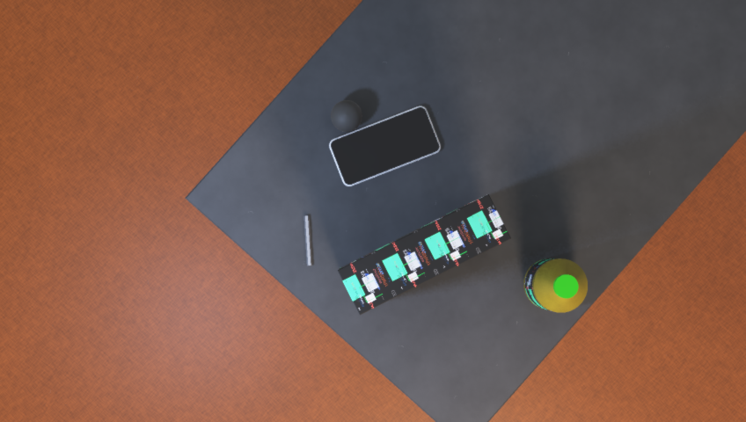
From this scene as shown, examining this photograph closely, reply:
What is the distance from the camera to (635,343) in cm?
293.1

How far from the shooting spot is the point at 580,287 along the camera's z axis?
186.9cm

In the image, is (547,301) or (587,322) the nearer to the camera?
(547,301)

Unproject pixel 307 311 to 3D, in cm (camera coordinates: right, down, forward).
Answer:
(-13.1, 20.1, 292.4)

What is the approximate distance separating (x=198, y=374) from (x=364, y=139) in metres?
1.069

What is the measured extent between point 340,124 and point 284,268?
0.212 meters

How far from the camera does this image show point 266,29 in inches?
115.75

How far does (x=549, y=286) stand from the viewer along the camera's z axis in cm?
186.3

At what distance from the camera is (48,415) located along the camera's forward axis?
291.1 centimetres

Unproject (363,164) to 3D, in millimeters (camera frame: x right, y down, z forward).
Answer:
(-13, -63, 1994)

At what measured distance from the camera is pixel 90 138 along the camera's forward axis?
2.929 meters

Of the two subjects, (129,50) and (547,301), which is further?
(129,50)

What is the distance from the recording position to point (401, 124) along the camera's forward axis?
6.550ft

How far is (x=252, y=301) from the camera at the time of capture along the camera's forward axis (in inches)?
115.09

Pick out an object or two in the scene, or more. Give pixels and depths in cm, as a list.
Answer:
- bottle (556, 285): 183.8 cm

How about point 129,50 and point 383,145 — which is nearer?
point 383,145

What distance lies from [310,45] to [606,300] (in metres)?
0.785

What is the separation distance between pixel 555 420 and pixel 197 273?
2.539ft
